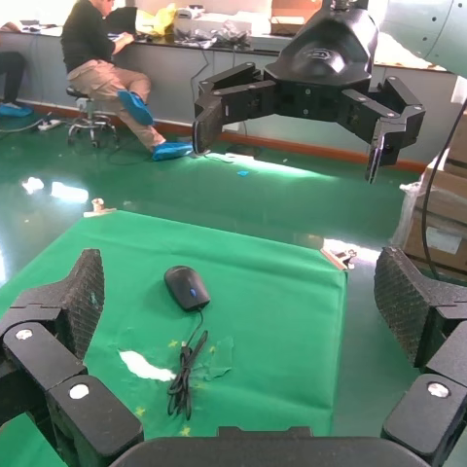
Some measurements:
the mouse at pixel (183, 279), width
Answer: Around 2.2 inches, I'd say.
